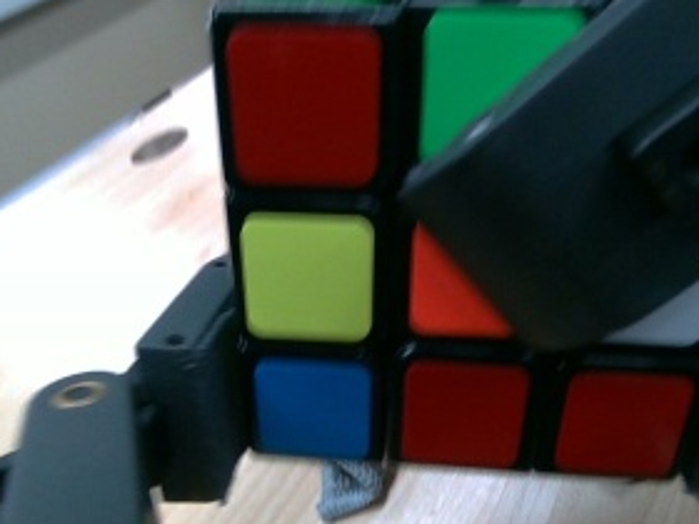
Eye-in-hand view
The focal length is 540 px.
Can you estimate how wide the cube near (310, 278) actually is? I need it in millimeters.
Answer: 18 millimeters
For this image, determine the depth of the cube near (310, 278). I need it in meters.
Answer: 0.075 meters
